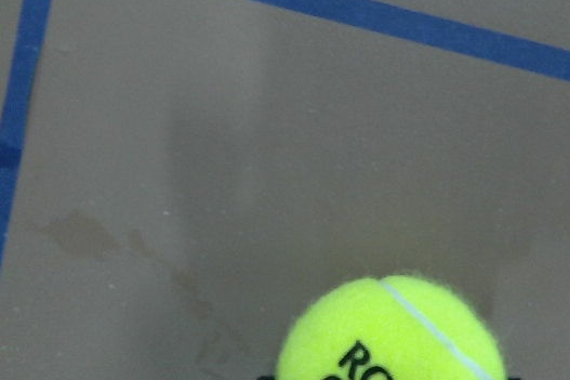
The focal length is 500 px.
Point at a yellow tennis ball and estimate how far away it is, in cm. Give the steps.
Pixel: (395, 330)
Edge pixels: (290, 331), (488, 331)
Size in pixels = 488 - 290 = 198 px
Real size: about 5.6 cm
Distance = focal length * real size / size in pixels = 500 * 5.6 / 198 = 14.1 cm
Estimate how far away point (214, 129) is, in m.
0.177
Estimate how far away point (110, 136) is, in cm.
17.8
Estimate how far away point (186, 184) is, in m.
0.179
